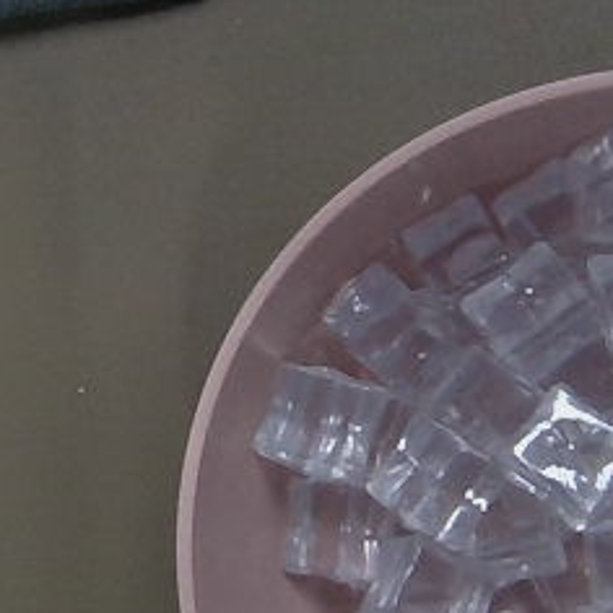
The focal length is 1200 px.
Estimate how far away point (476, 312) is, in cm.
27.7
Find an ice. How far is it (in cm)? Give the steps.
Location: (325, 424)
Endpoints: (271, 403), (377, 445)
Apparent span = sqrt((377 - 271)^2 + (445 - 403)^2) = 114 px
Real span: about 2.8 cm
Depth = focal length * real span / apparent span = 1200 * 2.8 / 114 = 29.5 cm
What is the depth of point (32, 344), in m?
0.38
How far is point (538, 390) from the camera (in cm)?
27.7
